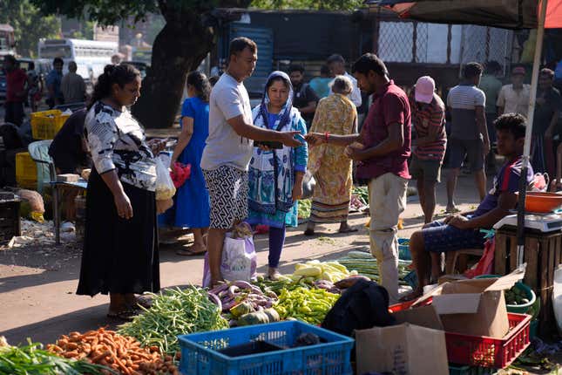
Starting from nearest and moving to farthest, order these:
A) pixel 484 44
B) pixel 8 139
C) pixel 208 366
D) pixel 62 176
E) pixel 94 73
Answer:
pixel 208 366 < pixel 62 176 < pixel 8 139 < pixel 484 44 < pixel 94 73

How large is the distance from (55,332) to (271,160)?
2.36 meters

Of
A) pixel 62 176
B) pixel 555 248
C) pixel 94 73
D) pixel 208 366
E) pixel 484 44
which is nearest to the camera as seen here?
pixel 208 366

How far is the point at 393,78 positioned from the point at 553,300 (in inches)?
471

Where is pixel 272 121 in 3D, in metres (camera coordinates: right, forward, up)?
(-0.08, 7.12, 0.58)

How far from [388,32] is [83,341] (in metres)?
13.4

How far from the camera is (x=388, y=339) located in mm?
4465

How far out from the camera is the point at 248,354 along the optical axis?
14.0ft

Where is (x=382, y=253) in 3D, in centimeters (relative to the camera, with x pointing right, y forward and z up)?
(78, 616, -50)

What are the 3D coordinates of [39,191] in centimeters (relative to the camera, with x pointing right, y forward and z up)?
(-332, 1106, -5)

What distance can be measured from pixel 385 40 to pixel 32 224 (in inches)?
384

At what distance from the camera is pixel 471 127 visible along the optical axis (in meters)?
10.8

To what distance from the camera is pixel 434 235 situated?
20.9 feet

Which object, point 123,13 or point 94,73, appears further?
point 94,73

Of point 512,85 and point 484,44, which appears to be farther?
point 484,44

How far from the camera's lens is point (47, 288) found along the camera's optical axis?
7074mm

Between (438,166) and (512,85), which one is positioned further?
(512,85)

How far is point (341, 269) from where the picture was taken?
718 centimetres

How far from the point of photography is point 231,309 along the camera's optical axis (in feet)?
19.0

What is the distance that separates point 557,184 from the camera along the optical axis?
40.5 feet

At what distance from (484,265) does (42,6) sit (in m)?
17.0

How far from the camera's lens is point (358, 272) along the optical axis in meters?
7.40

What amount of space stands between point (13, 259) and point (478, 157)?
6.15 meters
